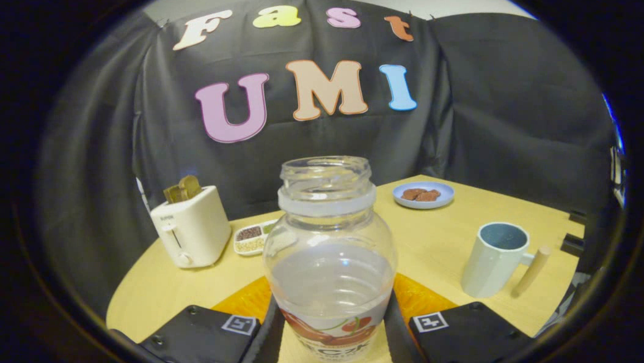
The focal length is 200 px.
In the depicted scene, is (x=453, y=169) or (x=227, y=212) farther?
(x=453, y=169)

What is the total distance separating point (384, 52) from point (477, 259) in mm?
1082

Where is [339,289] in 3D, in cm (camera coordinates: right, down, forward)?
(0.6, 5.1, 7.2)

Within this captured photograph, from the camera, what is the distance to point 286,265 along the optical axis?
0.08m

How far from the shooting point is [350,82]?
0.77 metres

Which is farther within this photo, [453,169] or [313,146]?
[453,169]

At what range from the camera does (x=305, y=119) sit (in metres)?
0.74

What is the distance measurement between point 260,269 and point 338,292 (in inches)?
13.46

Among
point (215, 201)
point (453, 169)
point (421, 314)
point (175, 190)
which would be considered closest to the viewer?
point (421, 314)

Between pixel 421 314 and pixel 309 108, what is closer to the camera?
pixel 421 314

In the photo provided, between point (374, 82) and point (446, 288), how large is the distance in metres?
0.93

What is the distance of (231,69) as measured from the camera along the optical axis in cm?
61.8

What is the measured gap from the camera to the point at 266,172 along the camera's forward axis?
2.470 feet

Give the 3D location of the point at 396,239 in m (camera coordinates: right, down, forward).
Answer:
(0.160, 0.144, 0.397)

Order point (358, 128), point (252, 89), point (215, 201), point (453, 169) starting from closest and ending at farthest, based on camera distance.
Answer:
point (215, 201)
point (252, 89)
point (358, 128)
point (453, 169)

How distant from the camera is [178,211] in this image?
30.7 centimetres

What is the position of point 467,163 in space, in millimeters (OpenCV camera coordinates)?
(879, -139, 988)

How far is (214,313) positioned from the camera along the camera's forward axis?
6.3 cm

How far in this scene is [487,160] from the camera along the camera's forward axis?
86.2 cm

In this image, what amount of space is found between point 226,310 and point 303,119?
2.475ft

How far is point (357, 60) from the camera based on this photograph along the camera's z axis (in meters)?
0.76

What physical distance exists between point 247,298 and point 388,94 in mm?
1002

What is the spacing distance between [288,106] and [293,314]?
0.77 m
